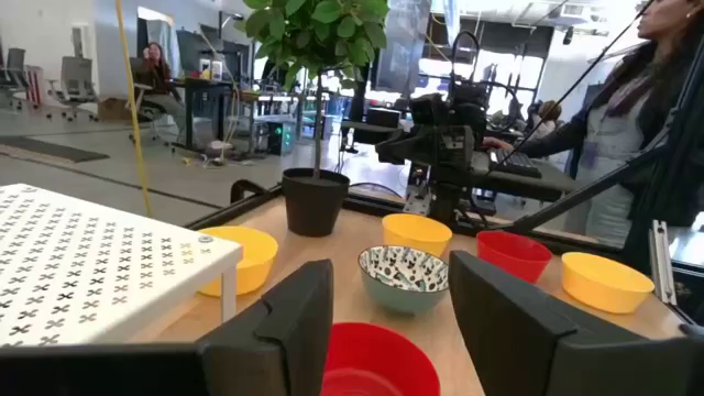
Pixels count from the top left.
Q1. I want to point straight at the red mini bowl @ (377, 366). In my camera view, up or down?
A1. down

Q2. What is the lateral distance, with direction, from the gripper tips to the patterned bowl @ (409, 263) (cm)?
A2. right: 6.0

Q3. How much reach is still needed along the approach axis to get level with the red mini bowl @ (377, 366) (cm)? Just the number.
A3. 15.3

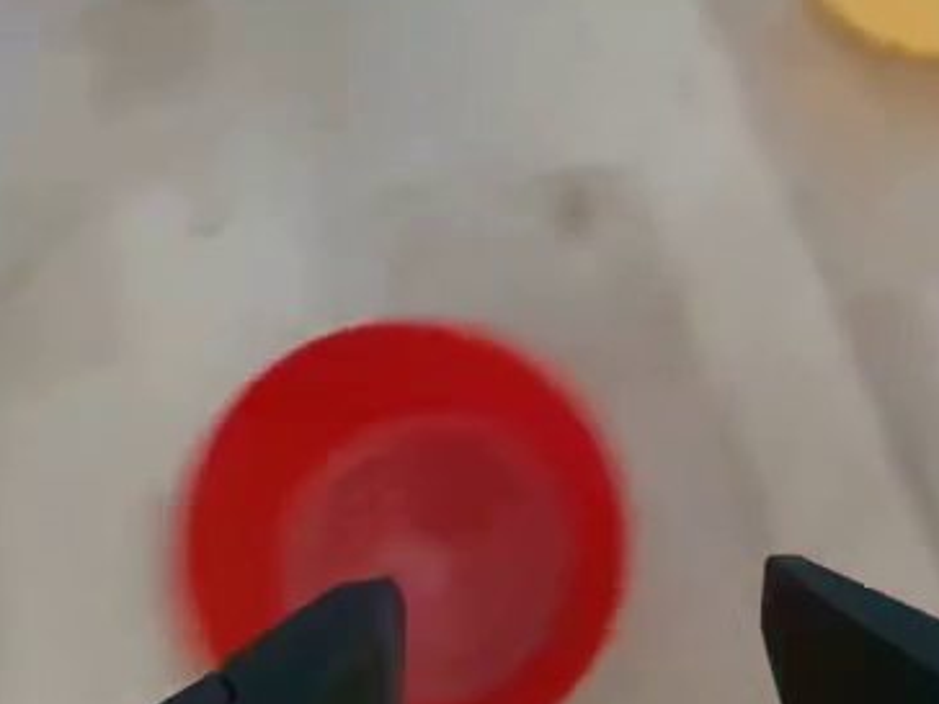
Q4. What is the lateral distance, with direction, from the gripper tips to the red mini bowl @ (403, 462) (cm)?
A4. left: 4.1

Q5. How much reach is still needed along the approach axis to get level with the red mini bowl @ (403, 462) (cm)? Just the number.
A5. 14.8

